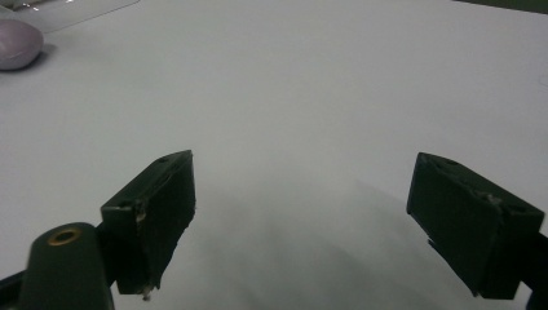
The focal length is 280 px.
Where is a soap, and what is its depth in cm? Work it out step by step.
Position in the image: (17, 44)
Endpoints: (21, 21), (21, 69)
Size in the image = 69 - 21 = 48 px
True size ≈ 3.9 cm
Depth = focal length * true size / size in the image = 280 * 3.9 / 48 = 22.8 cm
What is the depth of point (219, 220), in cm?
13.9
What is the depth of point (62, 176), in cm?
15.6
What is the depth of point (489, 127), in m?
0.185
